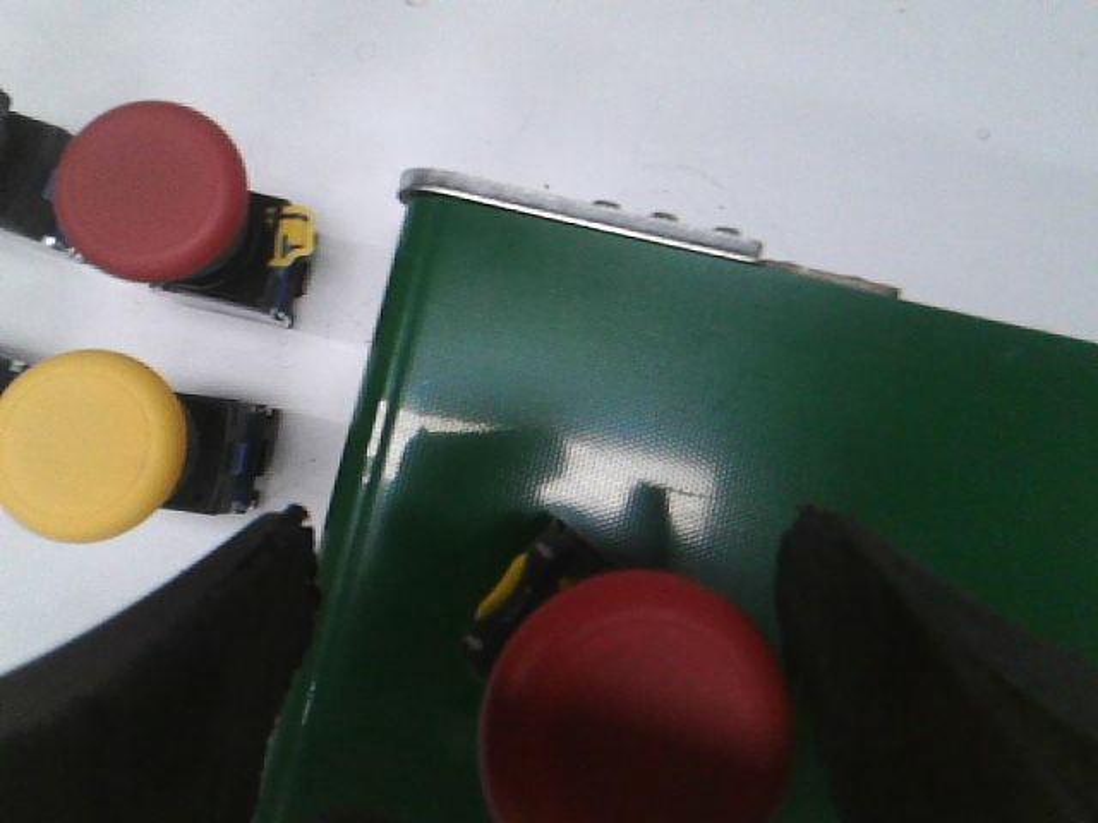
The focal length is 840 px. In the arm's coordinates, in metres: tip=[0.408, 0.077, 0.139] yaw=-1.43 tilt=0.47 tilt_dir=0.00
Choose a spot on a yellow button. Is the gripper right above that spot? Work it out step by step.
Yellow button: pixel (93, 424)
Spot straight below the gripper: (547, 617)
Offset right in the picture ~ -0.086 m
Offset up in the picture ~ 0.026 m
Picture right, in the arm's axes = (cos(yaw), sin(yaw)) = (cos(-1.43), sin(-1.43)) = (0.140, -0.990)
Picture up, in the arm's axes = (-sin(yaw), cos(yaw)) = (0.990, 0.140)
Move = offset right * picture right + offset up * picture up = -0.086 * (0.140, -0.990) + 0.026 * (0.990, 0.140) = (0.014, 0.089) m
Goal = tip + move = (0.408, 0.077) + (0.014, 0.089) = (0.422, 0.166) m
Distance to move = sqrt(0.014**2 + 0.089**2) = 0.090 m
Lined up (within 0.02 m)? 0.090 >= 0.02, so no
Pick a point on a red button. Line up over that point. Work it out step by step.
Red button: pixel (150, 192)
Spot straight below the gripper: (547, 617)
Offset right in the picture ~ -0.079 m
Offset up in the picture ~ 0.074 m
Picture right, in the arm's axes = (cos(yaw), sin(yaw)) = (cos(-1.43), sin(-1.43)) = (0.140, -0.990)
Picture up, in the arm's axes = (-sin(yaw), cos(yaw)) = (0.990, 0.140)
Move = offset right * picture right + offset up * picture up = -0.079 * (0.140, -0.990) + 0.074 * (0.990, 0.140) = (0.062, 0.089) m
Goal = tip + move = (0.408, 0.077) + (0.062, 0.089) = (0.470, 0.166) m
Distance to move = sqrt(0.062**2 + 0.089**2) = 0.108 m
Lined up to begin with (within 0.02 m)? 0.108 >= 0.02, so no
